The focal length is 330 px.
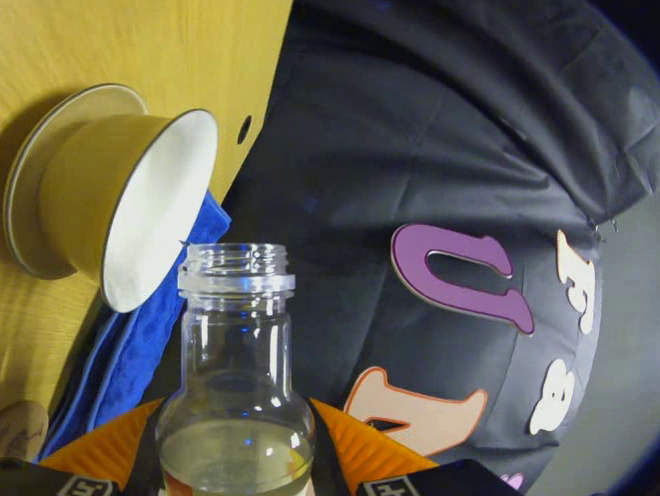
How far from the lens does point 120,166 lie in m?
0.069

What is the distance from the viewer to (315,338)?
498 mm

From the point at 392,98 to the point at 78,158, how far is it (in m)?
0.624

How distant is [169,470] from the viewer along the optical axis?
0.229ft

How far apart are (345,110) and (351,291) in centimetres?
38.5

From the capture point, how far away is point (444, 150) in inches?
26.32

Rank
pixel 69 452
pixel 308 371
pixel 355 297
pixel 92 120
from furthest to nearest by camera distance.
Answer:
pixel 355 297 → pixel 308 371 → pixel 92 120 → pixel 69 452

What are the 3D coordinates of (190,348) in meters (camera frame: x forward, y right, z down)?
(0.086, -0.041, 0.035)

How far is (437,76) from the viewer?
1.868 ft

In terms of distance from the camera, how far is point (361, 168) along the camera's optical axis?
1.915ft

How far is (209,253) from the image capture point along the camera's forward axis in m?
0.084

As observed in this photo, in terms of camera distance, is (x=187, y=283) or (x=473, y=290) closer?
(x=187, y=283)

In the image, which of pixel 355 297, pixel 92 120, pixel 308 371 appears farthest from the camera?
pixel 355 297

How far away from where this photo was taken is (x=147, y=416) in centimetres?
9.2

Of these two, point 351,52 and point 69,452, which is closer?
point 69,452

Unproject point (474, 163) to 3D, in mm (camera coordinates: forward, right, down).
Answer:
(731, 383, -239)

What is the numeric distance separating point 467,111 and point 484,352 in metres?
0.577

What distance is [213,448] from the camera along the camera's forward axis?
0.241 feet

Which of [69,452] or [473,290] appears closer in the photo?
[69,452]

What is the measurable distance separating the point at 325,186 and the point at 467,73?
464 millimetres

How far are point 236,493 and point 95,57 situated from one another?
201mm

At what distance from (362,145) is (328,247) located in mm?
230

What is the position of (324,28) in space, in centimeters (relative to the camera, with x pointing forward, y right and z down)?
(54.3, 3.2, -53.9)
